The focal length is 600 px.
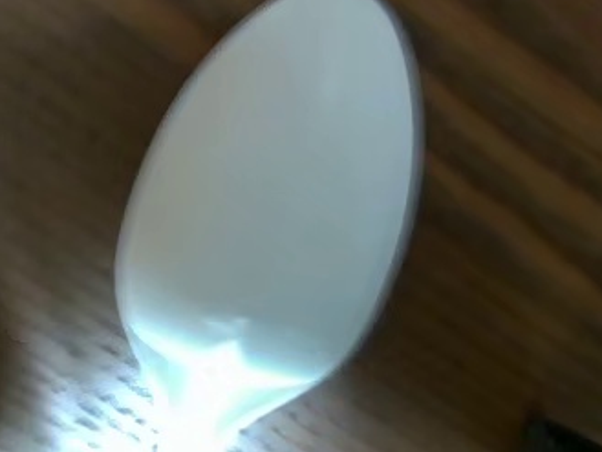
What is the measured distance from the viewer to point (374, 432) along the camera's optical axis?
102mm

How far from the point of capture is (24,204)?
8.7 cm

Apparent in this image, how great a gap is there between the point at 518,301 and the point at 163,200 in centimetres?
5.7

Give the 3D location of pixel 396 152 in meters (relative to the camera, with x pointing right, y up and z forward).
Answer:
(0.013, 0.011, 0.089)

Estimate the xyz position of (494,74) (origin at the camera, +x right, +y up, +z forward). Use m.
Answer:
(0.027, 0.021, 0.087)

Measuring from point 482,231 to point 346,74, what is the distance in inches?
1.24

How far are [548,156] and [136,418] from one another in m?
0.077

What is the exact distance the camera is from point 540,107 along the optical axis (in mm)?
89

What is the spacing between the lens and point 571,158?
91 mm

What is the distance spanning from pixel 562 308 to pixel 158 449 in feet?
0.230

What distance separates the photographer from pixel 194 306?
0.093m

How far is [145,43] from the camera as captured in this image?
83 mm

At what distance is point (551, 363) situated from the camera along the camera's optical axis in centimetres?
10.0

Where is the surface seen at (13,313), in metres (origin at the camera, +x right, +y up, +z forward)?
(-0.047, -0.014, 0.092)

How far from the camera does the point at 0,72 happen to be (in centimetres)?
8.2

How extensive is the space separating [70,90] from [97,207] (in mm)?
18

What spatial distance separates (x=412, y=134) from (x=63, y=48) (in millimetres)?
52

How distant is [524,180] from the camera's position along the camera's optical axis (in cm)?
9.2
